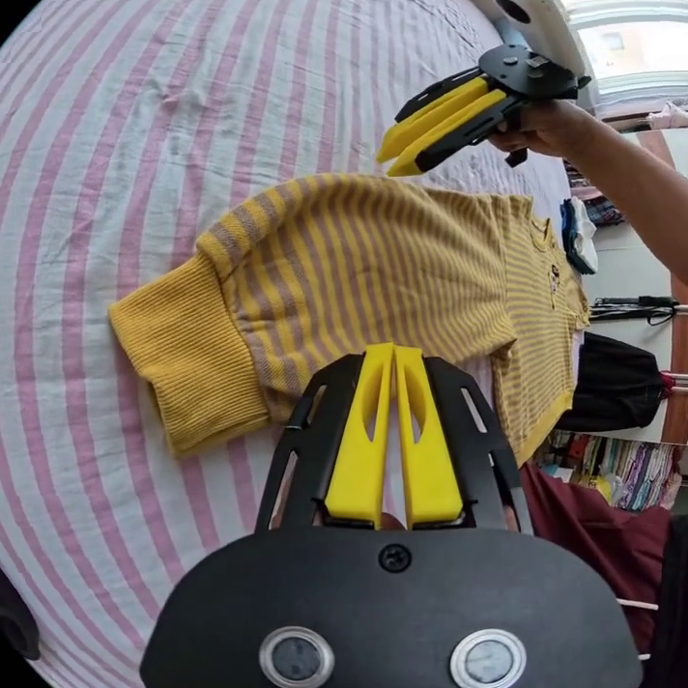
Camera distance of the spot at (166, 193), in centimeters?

Along the camera's viewing axis, the spot at (166, 193) is 10.9 cm out.

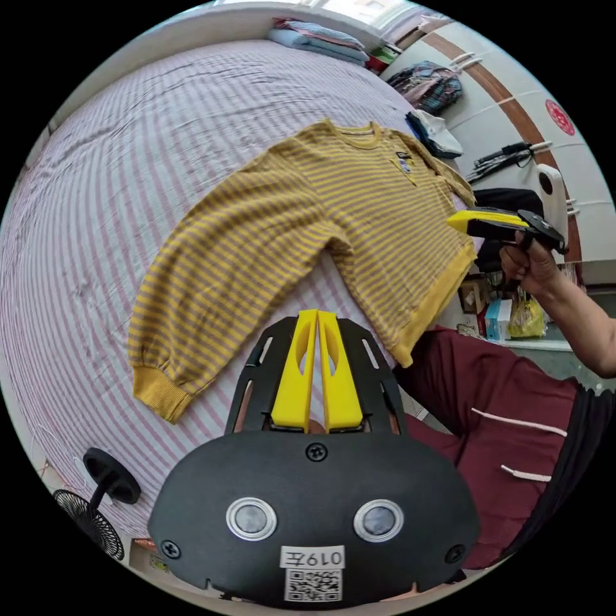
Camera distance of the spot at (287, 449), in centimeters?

Along the camera's viewing axis, the spot at (287, 449) is 4.7 cm out.

